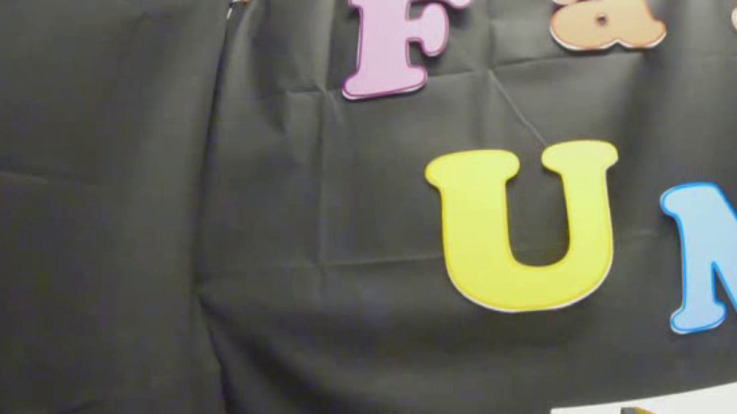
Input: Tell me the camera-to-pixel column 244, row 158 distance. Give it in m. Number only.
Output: 0.912
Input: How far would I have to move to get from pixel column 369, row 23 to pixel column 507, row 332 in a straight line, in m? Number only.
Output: 0.838
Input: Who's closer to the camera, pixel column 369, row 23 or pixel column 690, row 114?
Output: pixel column 690, row 114
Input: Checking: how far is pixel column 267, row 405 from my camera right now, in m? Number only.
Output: 0.799
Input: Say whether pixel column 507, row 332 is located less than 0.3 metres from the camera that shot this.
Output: No.
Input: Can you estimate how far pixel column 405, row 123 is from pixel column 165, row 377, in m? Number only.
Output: 0.741
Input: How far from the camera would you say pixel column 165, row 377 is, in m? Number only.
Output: 0.711
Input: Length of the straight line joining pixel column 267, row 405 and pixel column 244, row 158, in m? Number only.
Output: 0.583
